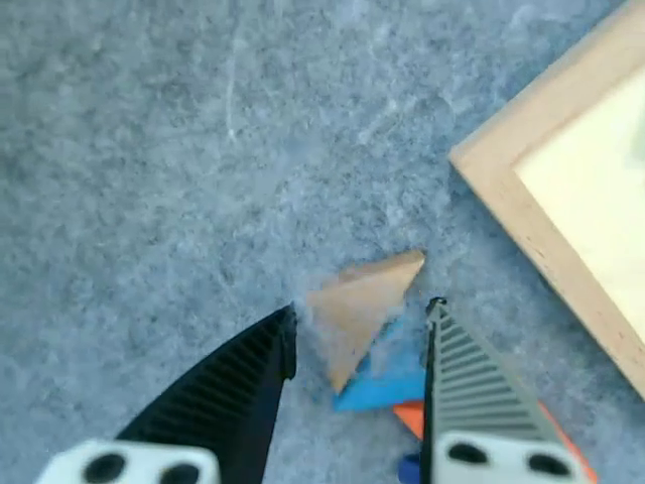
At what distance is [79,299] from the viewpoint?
0.434 ft

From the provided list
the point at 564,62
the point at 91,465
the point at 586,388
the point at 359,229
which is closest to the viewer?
the point at 91,465

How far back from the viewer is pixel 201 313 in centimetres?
13.4

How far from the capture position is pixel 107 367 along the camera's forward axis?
0.142 meters

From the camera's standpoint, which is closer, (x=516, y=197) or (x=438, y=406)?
(x=438, y=406)

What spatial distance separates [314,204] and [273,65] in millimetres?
35

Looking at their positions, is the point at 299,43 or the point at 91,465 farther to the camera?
the point at 299,43

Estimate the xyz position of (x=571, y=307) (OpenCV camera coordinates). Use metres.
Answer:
(0.067, 0.018, 0.122)

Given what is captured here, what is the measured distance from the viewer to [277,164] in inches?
4.58

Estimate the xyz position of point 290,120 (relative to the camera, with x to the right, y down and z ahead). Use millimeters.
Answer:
(-8, -30, 112)

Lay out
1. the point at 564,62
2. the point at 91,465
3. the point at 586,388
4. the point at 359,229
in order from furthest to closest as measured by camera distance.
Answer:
the point at 586,388
the point at 359,229
the point at 564,62
the point at 91,465

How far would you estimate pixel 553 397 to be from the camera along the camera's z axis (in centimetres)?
14.6

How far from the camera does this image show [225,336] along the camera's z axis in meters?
0.137

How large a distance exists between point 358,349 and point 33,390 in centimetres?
10.5

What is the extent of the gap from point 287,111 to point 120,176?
47 mm

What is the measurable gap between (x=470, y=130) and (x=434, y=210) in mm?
22

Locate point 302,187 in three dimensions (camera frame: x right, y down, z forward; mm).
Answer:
(-5, -14, 119)

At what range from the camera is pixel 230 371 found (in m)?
0.100

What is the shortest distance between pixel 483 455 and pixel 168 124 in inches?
3.86

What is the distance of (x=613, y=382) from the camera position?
5.65 inches

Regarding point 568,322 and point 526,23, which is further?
point 568,322

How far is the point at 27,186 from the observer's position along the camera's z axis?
0.119 m

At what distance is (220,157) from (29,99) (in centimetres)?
4.7
